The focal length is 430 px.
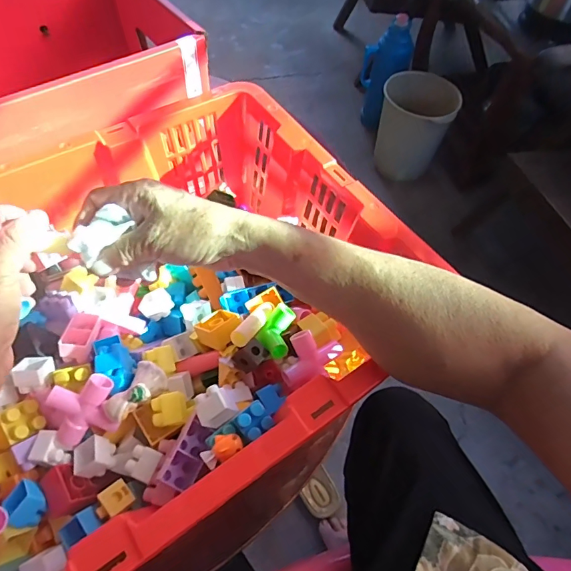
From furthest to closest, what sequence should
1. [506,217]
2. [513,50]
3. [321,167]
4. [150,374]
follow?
[513,50], [506,217], [321,167], [150,374]

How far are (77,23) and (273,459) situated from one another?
0.63 m

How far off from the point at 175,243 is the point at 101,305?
0.613 feet

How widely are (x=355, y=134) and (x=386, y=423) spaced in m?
1.49

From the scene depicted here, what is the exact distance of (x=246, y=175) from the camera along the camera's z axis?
55.6 centimetres

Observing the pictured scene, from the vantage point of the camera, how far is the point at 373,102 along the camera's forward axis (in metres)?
1.81

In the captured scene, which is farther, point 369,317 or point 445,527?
point 445,527

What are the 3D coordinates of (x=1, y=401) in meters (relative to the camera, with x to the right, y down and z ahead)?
(-0.242, 0.098, 0.364)

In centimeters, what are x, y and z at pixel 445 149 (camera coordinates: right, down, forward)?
(58.7, -49.9, 157.2)

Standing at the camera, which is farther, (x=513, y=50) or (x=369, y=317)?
(x=513, y=50)

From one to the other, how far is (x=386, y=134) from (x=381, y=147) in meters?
0.06

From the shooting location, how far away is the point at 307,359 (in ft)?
1.22

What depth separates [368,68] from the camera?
1.77 meters

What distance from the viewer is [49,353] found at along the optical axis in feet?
1.25

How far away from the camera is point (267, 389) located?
1.181 ft

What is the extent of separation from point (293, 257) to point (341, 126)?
65.74 inches

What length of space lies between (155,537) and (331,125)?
5.773 feet

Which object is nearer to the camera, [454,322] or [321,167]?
[454,322]

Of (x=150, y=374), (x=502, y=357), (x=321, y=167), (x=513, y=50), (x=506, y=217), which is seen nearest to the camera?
(x=502, y=357)

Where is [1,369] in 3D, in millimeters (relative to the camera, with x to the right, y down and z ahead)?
(-169, 50, 254)

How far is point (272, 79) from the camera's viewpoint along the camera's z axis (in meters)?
1.98

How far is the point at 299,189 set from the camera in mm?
474

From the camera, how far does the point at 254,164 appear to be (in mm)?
536
